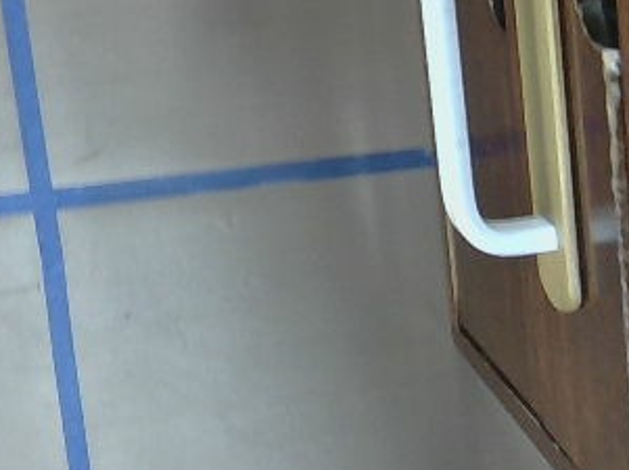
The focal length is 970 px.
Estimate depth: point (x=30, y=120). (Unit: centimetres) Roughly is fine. I'd estimate 42 centimetres.
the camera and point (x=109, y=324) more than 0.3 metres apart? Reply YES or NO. YES
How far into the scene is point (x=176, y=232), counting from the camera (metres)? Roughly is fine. Around 0.45 metres.
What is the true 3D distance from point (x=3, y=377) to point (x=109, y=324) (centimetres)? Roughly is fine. It's about 6 centimetres.
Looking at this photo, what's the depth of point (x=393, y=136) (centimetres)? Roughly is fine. Point (x=393, y=136) sits about 45 centimetres away.
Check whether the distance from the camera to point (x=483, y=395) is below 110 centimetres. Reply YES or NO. YES
